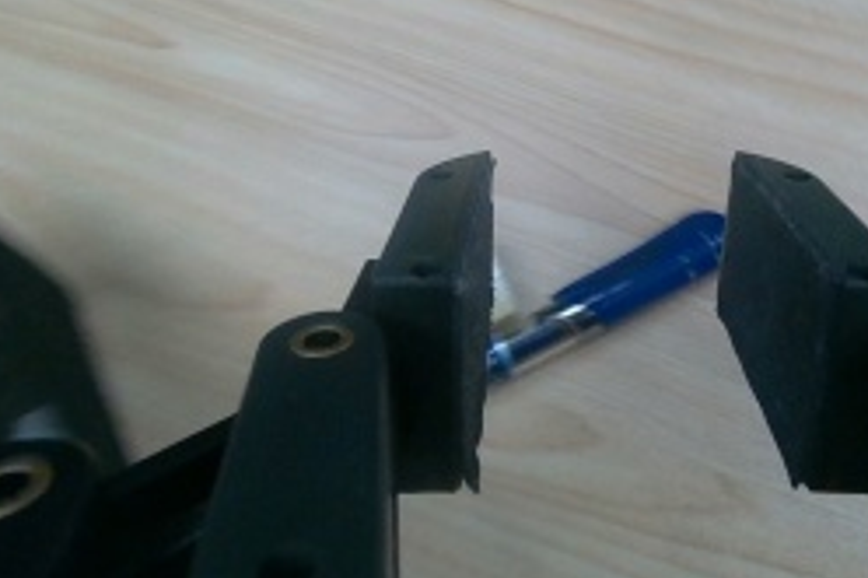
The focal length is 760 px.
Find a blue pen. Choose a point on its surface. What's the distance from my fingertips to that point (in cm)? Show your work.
Where the fingertips would meet: at (594, 229), depth ≈ 11.2 cm
Blue pen: at (631, 278), depth ≈ 19.0 cm
Ahead = object depth - fingertip depth = 19.0 - 11.2 = 7.8 cm
Right of the fingertips ≈ 1.6 cm
Down from the fingertips ≈ 1.7 cm
Total distance = √(ahead² + right² + down²) = √(7.8² + 1.6² + 1.7²) = 8.1 cm
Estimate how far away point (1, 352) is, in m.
0.137
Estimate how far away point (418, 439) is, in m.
0.079
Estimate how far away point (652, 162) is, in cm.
21.0
